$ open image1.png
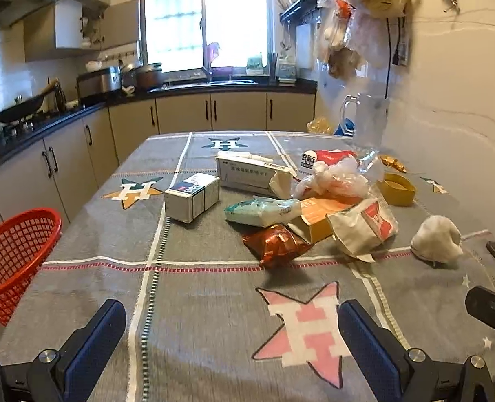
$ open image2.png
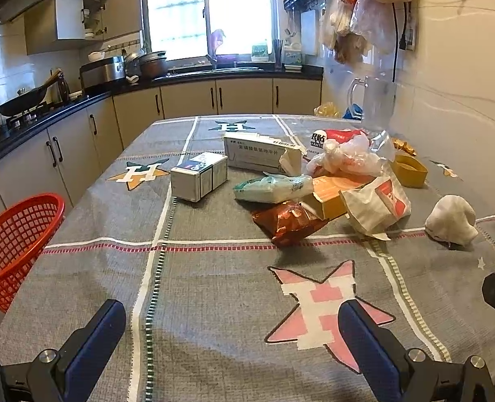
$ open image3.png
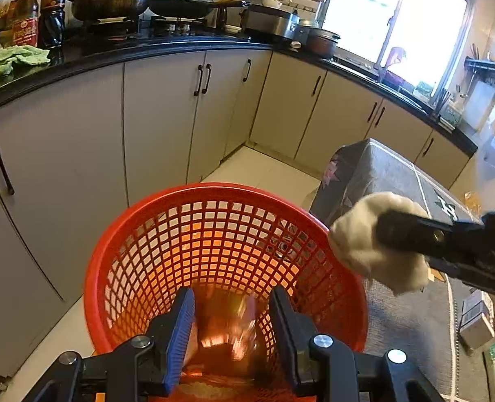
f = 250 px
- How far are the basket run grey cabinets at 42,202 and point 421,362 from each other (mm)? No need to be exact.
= 716
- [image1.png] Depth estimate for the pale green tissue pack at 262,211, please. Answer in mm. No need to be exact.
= 243
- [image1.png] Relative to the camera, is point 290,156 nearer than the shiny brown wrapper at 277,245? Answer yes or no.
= no
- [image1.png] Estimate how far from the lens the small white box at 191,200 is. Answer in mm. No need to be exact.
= 279
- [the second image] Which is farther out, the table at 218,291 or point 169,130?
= point 169,130
